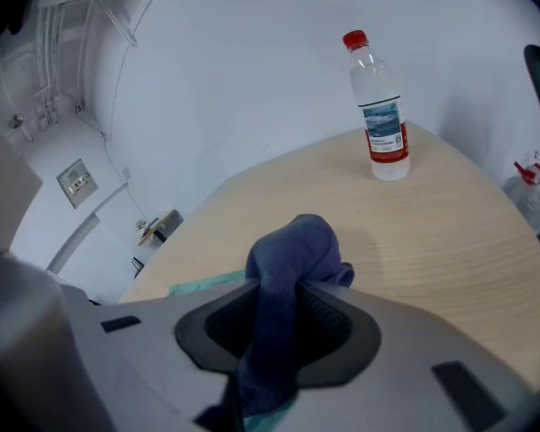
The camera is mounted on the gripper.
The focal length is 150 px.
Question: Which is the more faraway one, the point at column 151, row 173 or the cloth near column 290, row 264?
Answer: The point at column 151, row 173, I'd say.

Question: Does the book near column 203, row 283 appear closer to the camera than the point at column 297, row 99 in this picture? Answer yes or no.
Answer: Yes.

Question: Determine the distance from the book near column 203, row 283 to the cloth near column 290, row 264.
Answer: 16.1 cm or so.

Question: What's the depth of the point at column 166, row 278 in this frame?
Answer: Estimated at 34.1 cm.

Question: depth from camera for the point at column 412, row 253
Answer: The camera is 11.0 cm from the point at column 412, row 253.

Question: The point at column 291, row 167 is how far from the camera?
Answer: Close to 46.9 cm.

